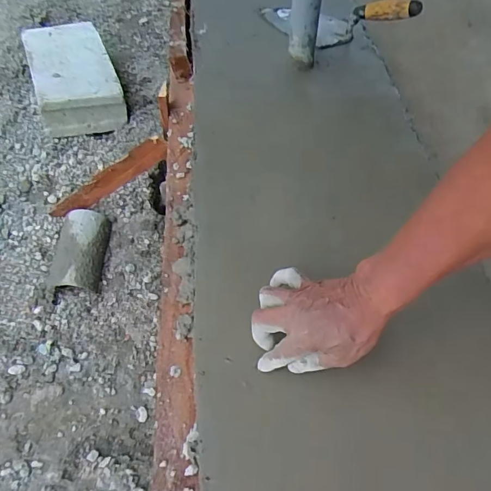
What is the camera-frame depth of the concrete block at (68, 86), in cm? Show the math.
Opposite edges: (62, 24), (89, 134)
True span parallel to the image plane ≈ 29.2 cm
Apparent span = √((89 - 62)² + (134 - 24)²) = 113 px
Focal length ≈ 430 px
Depth = focal length · true span / apparent span = 430 · 29.2 / 113 = 111.1 cm
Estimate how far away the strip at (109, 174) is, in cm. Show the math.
Opposite edges: (55, 217), (166, 142)
True span parallel to the image plane ≈ 26.1 cm
Apparent span = √((166 - 55)² + (217 - 142)²) = 134 px
Depth = focal length · true span / apparent span = 430 · 26.1 / 134 = 83.8 cm
